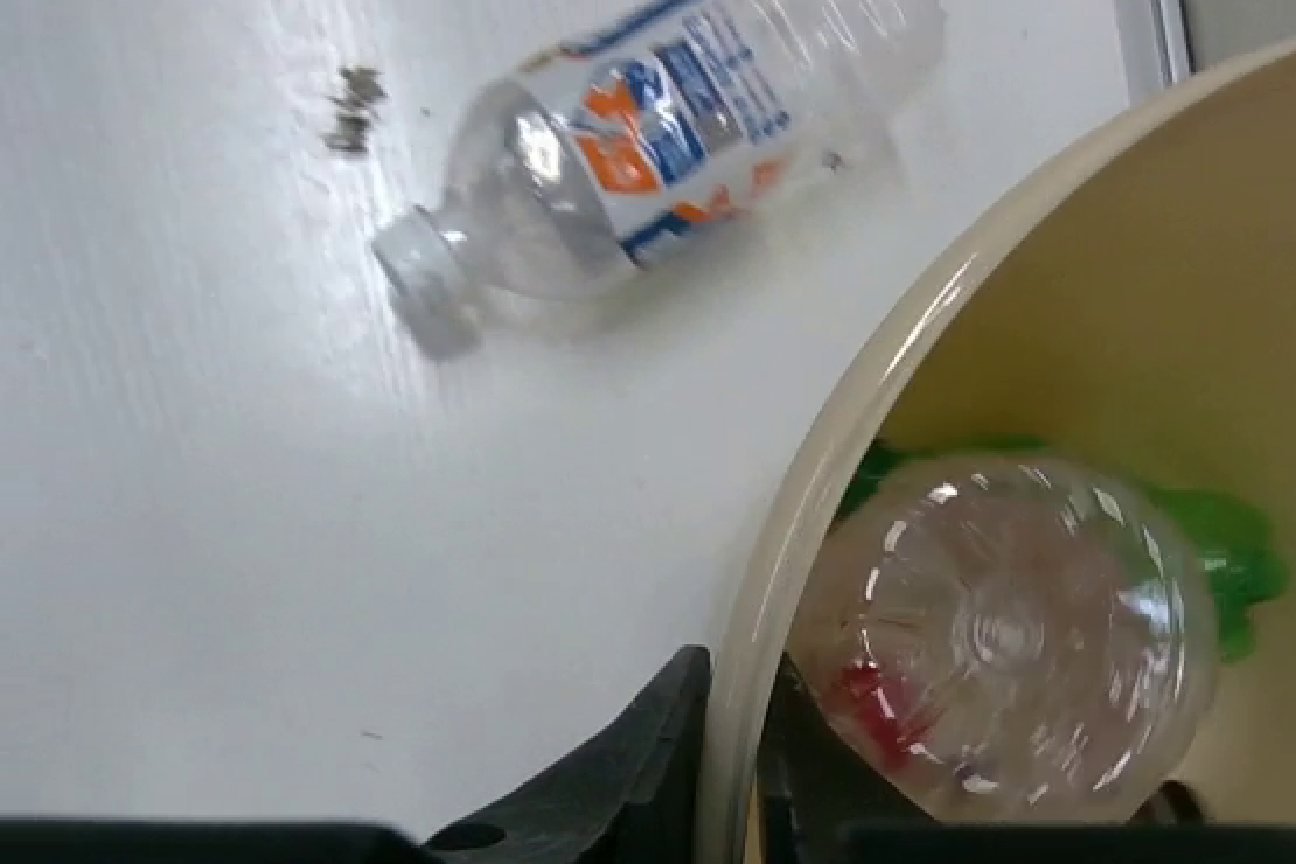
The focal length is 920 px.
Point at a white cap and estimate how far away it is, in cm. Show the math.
Position in the image: (416, 260)
Opposite edges: (396, 221), (446, 313)
Span in pixels = √((446 − 396)² + (313 − 221)²) = 105 px
True span ≈ 3.1 cm
Depth = focal length × true span ÷ span in pixels = 920 × 3.1 ÷ 105 = 27.2 cm
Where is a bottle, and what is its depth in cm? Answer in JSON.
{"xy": [636, 136], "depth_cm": 26.3}
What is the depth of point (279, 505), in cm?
29.4
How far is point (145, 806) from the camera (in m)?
0.285
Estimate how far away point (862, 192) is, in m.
0.355
